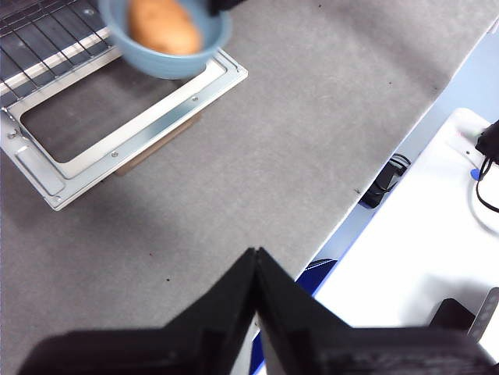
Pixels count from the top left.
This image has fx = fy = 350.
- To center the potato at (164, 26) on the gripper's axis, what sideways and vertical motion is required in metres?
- Left by 0.090 metres, up by 0.097 metres
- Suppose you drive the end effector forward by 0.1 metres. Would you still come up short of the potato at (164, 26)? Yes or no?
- Yes
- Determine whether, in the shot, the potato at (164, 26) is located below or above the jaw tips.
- Above
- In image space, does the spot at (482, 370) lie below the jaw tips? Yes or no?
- Yes
